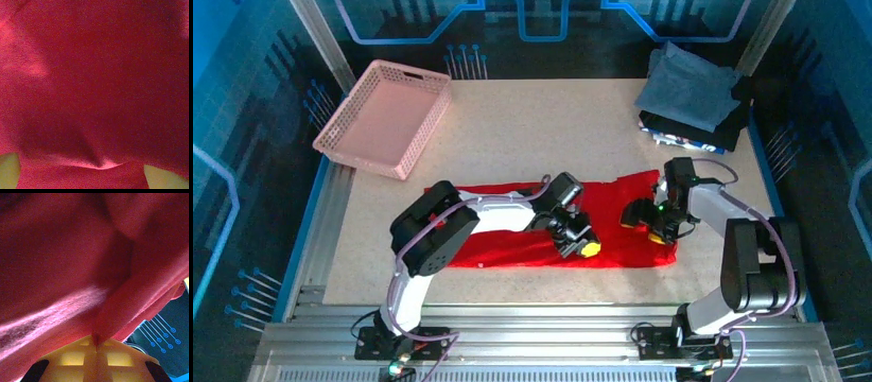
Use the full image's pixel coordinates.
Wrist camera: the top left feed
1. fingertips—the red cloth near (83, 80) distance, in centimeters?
4.5 cm, roughly.
